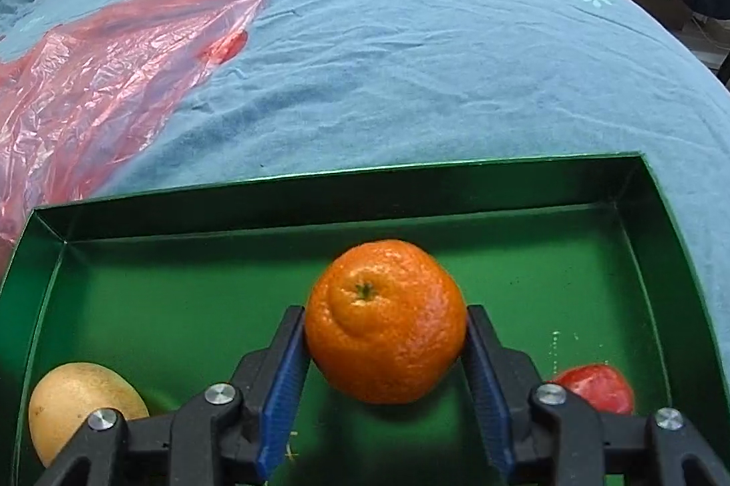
The large orange located at (387, 316) doesn't move, so does the red plastic bag located at (49, 123) have to travel farther from the camera or closer to the camera to get to it? -> Closer.
which way does the red plastic bag located at (49, 123) need to move to get to the large orange located at (387, 316)? left or right? -> Right.
Hey, quick question: would the large orange located at (387, 316) be narrow enough for the gripper if the fingers open to 8.4 centimetres? -> Yes.
Compared with the tray located at (157, 286), is the large orange located at (387, 316) further right or left in the photo? -> Right.
How far should the tray located at (157, 286) move left/right, up/down and forward/back, in the camera's frame, to reach where the red apple located at (602, 386) is? -> 16.5 centimetres right, then 1.6 centimetres down, then 6.6 centimetres back.
In image coordinates, must the large orange located at (387, 316) move up or down to reach the red plastic bag located at (49, 123)? -> Up.
